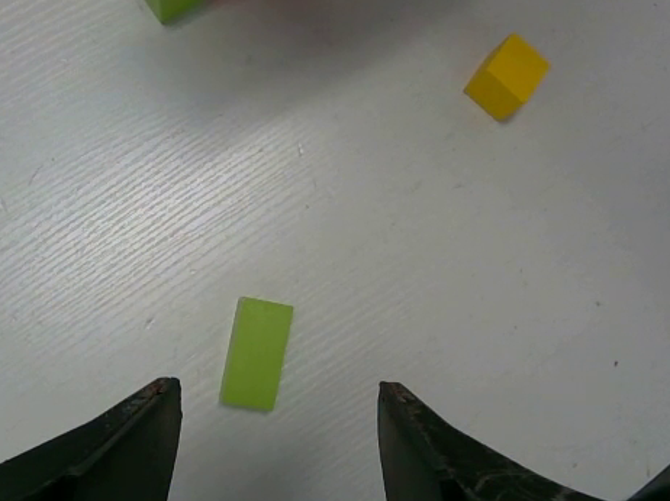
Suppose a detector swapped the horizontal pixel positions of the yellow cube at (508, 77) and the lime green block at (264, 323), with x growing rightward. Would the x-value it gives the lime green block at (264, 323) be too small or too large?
Too large.

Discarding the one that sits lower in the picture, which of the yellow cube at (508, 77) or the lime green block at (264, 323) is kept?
The yellow cube.

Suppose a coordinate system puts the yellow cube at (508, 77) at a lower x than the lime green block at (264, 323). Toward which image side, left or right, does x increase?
Left.

